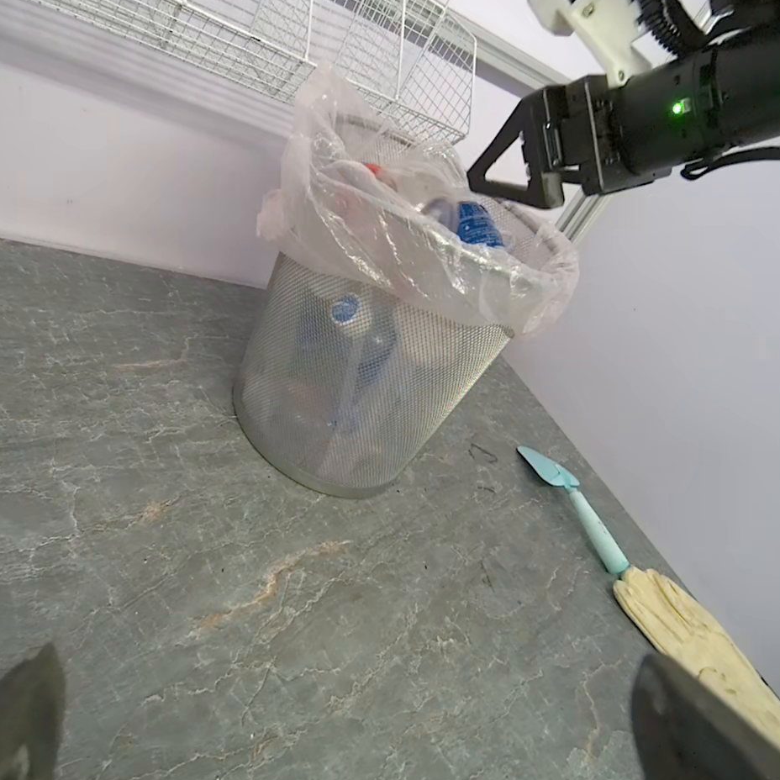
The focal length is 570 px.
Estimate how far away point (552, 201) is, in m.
0.366
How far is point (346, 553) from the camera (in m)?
0.534
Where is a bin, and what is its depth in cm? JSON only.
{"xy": [353, 397], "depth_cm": 50.8}
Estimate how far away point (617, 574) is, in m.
0.702
